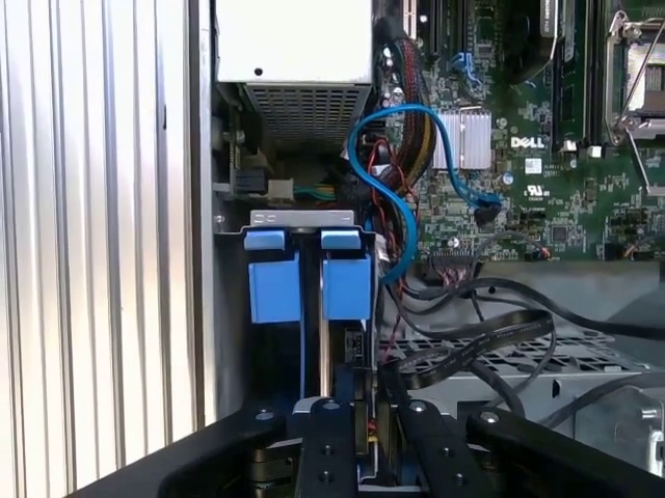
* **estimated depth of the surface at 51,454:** 32 cm.
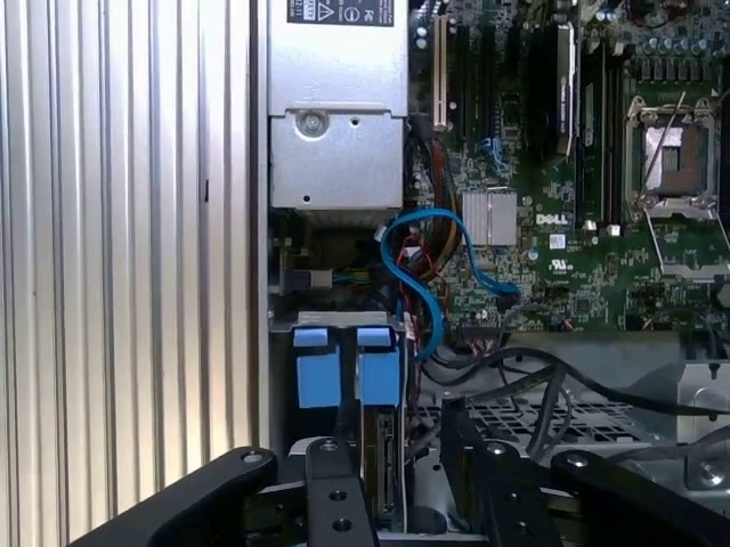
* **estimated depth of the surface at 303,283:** 24 cm.
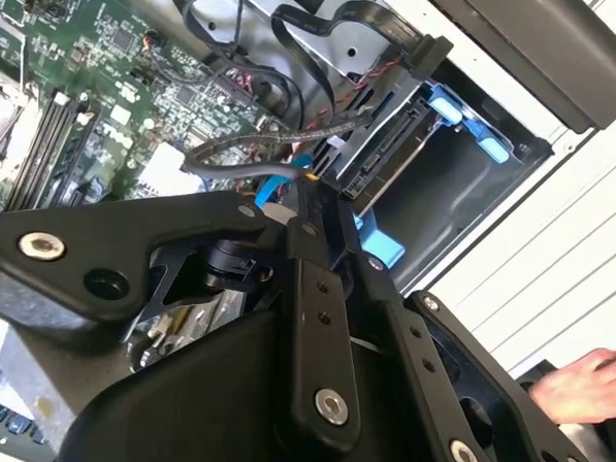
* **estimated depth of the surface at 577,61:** 17 cm.
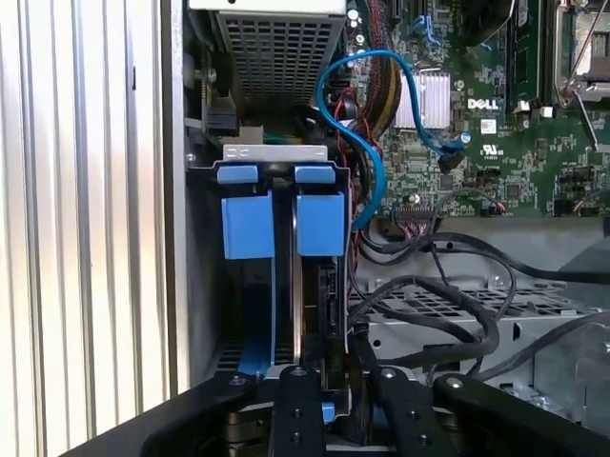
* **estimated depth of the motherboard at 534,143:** 31 cm.
